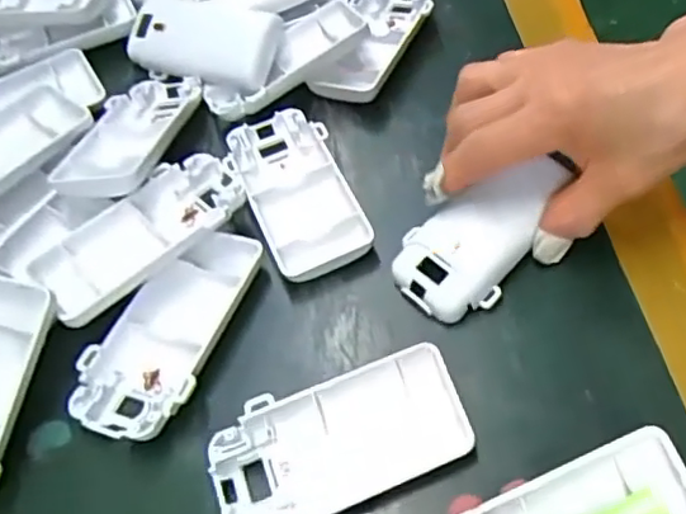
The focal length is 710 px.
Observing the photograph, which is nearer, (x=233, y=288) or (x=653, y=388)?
(x=653, y=388)

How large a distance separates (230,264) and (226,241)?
12 mm

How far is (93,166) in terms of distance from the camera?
0.355 m

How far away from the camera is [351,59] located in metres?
0.388

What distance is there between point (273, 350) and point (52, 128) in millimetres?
168

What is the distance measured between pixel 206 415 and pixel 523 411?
0.420 feet

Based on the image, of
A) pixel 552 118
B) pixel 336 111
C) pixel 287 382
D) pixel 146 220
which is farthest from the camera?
pixel 336 111

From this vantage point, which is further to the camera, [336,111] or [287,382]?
[336,111]

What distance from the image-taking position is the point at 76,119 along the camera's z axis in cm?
37.7

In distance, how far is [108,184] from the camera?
1.121ft

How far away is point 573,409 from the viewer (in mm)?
291

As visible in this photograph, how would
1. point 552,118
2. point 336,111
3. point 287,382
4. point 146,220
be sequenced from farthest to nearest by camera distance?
1. point 336,111
2. point 146,220
3. point 287,382
4. point 552,118

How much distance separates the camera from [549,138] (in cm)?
27.8

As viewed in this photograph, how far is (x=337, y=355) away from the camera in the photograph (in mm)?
315

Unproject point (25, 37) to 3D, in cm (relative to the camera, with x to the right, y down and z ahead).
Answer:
(-19.0, -13.4, 45.0)

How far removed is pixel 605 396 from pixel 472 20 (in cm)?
23.6

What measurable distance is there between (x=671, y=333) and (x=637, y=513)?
0.329 feet

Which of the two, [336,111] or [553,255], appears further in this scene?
[336,111]

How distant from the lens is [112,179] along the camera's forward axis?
339 mm

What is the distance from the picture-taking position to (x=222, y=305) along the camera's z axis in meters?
0.322

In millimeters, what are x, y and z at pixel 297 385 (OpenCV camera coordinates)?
(-18, 52, 310)

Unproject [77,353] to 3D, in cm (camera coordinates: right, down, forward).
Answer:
(-10.8, 3.8, 31.9)

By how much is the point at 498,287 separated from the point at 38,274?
20.1 cm
